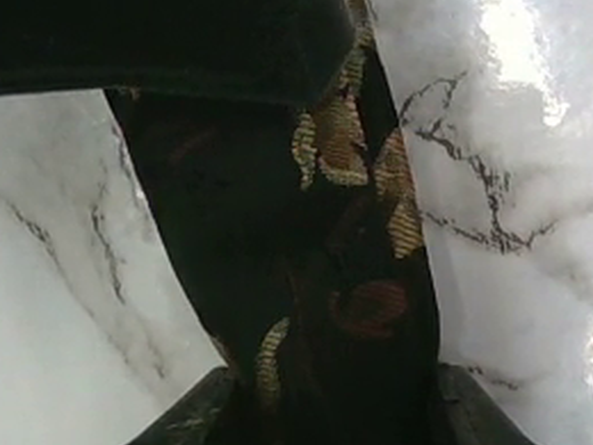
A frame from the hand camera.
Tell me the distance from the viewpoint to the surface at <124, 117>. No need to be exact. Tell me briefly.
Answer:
The surface at <124, 117> appears at a camera distance of 0.15 meters.
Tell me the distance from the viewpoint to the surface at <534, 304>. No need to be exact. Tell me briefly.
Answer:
The surface at <534, 304> appears at a camera distance of 0.15 meters.
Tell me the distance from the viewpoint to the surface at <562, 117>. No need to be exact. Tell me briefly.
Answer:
The surface at <562, 117> appears at a camera distance of 0.14 meters.
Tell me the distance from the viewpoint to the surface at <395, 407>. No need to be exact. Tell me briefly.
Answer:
The surface at <395, 407> appears at a camera distance of 0.14 meters.
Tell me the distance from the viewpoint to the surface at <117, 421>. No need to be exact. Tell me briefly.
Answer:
The surface at <117, 421> appears at a camera distance of 0.16 meters.
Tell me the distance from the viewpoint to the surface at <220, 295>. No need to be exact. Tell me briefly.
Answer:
The surface at <220, 295> appears at a camera distance of 0.14 meters.
